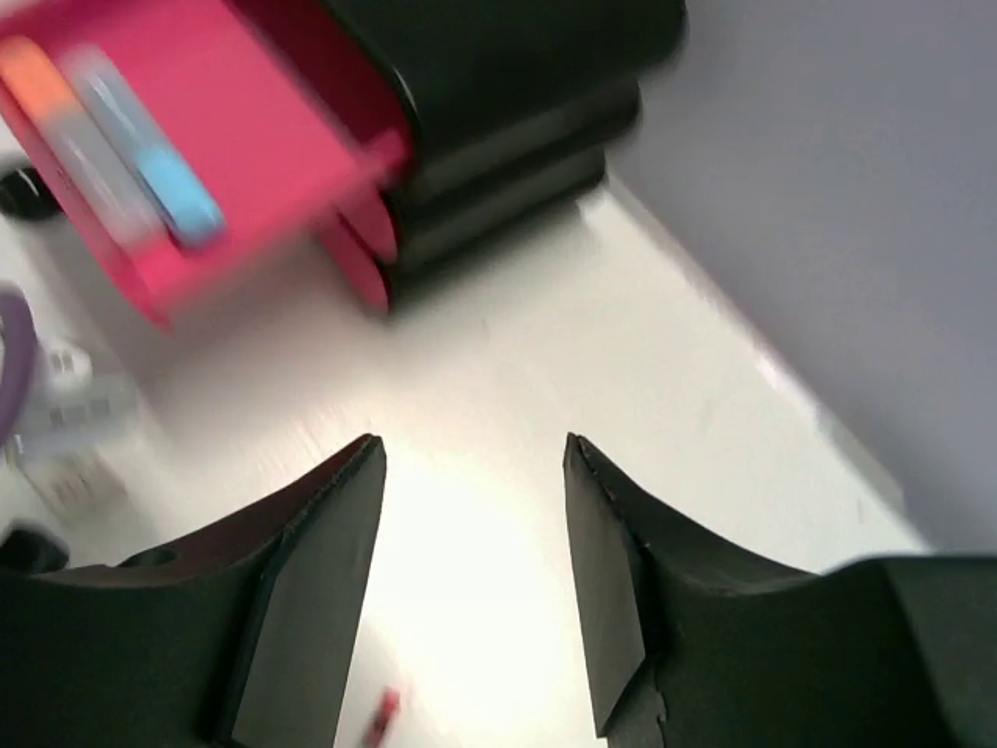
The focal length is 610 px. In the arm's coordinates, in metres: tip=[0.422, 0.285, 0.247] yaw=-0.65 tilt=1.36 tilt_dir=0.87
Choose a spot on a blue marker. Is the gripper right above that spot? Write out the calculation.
Blue marker: pixel (173, 194)
Spot straight below the gripper: (392, 586)
Offset right in the picture ≈ -0.121 m
Offset up in the picture ≈ 0.144 m
Picture right, in the arm's axes = (cos(yaw), sin(yaw)) = (cos(-0.65), sin(-0.65)) = (0.796, -0.605)
Picture up, in the arm's axes = (-sin(yaw), cos(yaw)) = (0.605, 0.796)
Move = offset right × picture right + offset up × picture up = -0.121 × (0.796, -0.605) + 0.144 × (0.605, 0.796) = (-0.009, 0.188) m
Goal = tip + move = (0.422, 0.285) + (-0.009, 0.188) = (0.413, 0.473) m
Length of the move = √((-0.009)² + 0.188²) = 0.188 m
Lined up (within 0.02 m)? 0.188 ≥ 0.02, so no
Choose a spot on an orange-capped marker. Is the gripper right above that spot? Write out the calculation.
Orange-capped marker: pixel (39, 86)
Spot straight below the gripper: (392, 586)
Offset right in the picture ≈ -0.193 m
Offset up in the picture ≈ 0.198 m
Picture right, in the arm's axes = (cos(yaw), sin(yaw)) = (cos(-0.65), sin(-0.65)) = (0.796, -0.605)
Picture up, in the arm's axes = (-sin(yaw), cos(yaw)) = (0.605, 0.796)
Move = offset right × picture right + offset up × picture up = -0.193 × (0.796, -0.605) + 0.198 × (0.605, 0.796) = (-0.034, 0.274) m
Goal = tip + move = (0.422, 0.285) + (-0.034, 0.274) = (0.388, 0.559) m
Length of the move = √((-0.034)² + 0.274²) = 0.276 m
Lined up (within 0.02 m)? 0.276 ≥ 0.02, so no
